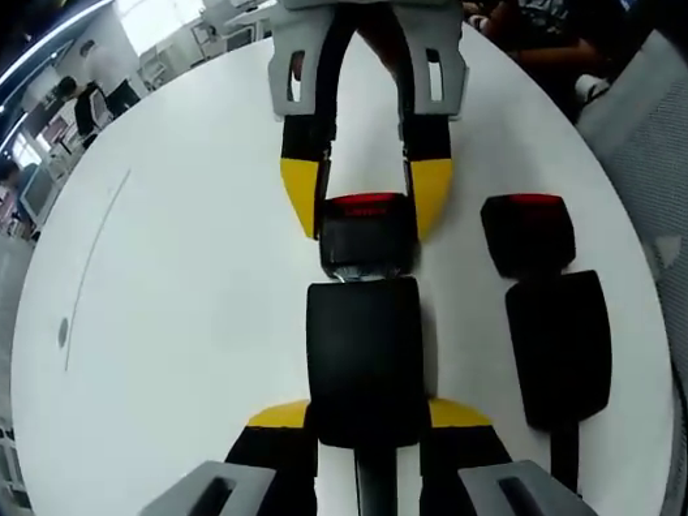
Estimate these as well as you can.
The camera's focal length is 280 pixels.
Q: What distance separates the spot at pixel (403, 183) from the camera in centimeters? A rough figure will do.
A: About 18 cm from the camera.
Q: How much farther than the spot at pixel (474, 429) is the spot at pixel (501, 198) from the camera in centimeters? A rough figure will do.
A: Around 6 cm, I think.
Q: What is the true 3D distance from the spot at pixel (494, 372) to the spot at pixel (474, 429) in centimeters? A rough figure will do.
A: Looks like 6 cm.
